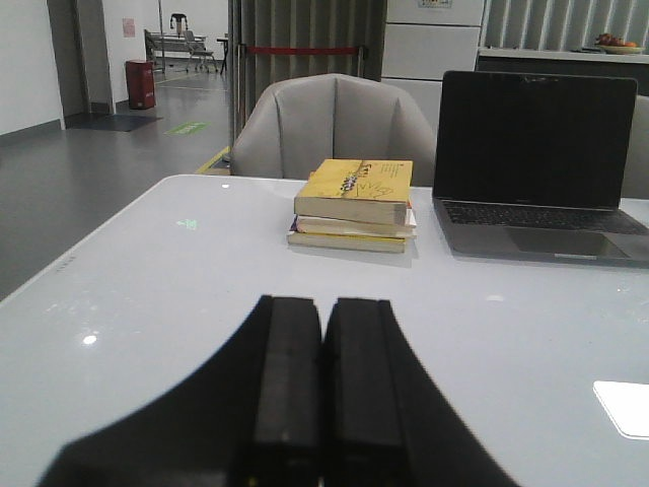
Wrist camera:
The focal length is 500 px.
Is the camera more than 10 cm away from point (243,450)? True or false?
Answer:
False.
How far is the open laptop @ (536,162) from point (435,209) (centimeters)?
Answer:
~18.4 cm.
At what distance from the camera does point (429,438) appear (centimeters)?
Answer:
~7.1 cm.
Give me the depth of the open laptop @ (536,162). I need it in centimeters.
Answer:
~80.0 cm.
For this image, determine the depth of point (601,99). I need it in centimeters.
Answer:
~77.6 cm.
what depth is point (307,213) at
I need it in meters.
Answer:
~0.641 m.
